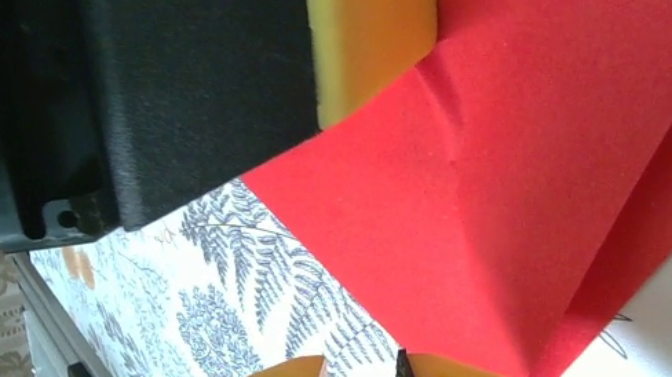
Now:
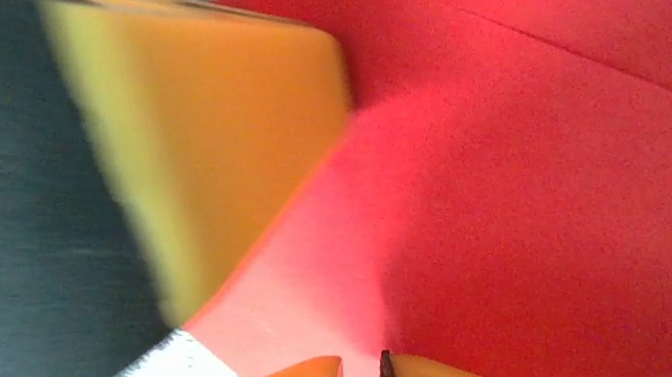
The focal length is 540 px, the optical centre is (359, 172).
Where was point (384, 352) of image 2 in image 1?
on the gripper
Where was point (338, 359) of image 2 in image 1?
on the gripper
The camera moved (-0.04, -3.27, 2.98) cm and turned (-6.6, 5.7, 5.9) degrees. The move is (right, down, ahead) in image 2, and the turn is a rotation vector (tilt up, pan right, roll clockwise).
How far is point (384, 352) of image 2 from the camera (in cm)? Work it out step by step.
In image 1: it moves with the camera, so can't triangulate
Estimated depth ≈ 9.0 cm
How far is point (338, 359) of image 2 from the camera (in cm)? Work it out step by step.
In image 1: it moves with the camera, so can't triangulate
Estimated depth ≈ 8.6 cm
